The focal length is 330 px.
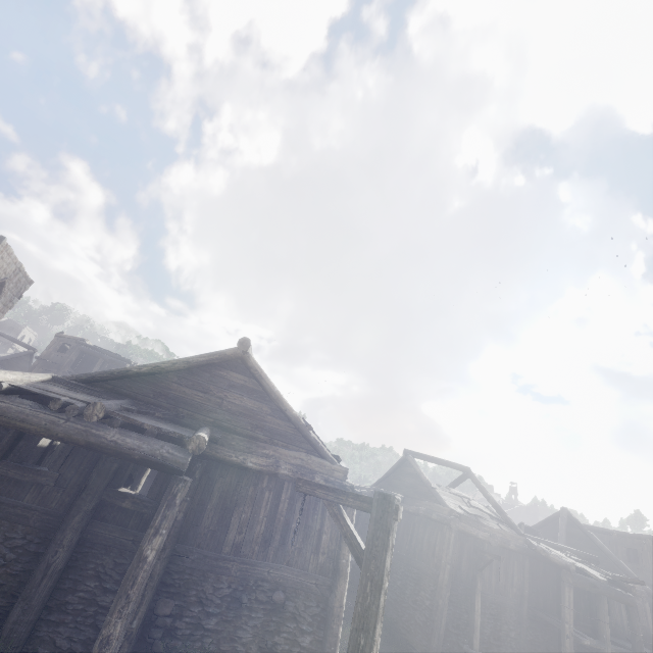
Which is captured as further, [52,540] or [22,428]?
[52,540]

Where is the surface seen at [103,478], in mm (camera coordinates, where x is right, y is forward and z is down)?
(-5575, 8164, 3789)

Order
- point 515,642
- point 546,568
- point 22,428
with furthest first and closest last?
point 546,568, point 515,642, point 22,428

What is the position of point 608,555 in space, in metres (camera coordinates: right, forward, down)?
(18.40, 21.30, 14.94)

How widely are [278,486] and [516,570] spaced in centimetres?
1568

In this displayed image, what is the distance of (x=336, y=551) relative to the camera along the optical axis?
9359mm

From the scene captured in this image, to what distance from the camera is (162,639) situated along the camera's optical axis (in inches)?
290

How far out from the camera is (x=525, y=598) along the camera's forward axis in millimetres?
16516

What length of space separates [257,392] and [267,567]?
15.4ft

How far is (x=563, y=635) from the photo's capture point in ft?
47.5

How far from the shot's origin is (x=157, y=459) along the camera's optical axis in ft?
23.3

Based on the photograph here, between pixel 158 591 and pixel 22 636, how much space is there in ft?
8.19

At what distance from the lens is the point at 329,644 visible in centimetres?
839

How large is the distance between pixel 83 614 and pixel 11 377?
5.55 m

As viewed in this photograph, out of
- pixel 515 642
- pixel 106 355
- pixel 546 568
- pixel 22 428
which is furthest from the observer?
pixel 106 355

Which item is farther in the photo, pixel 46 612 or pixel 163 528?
pixel 46 612

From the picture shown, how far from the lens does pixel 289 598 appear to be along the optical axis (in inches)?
339

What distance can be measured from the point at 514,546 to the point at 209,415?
1774 cm

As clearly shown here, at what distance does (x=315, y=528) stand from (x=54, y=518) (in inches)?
255

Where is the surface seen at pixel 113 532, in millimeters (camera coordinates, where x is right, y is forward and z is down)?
(-5210, 7996, 5035)

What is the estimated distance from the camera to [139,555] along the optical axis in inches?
249

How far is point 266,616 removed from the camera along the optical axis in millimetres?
8328

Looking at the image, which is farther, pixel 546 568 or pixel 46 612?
pixel 546 568
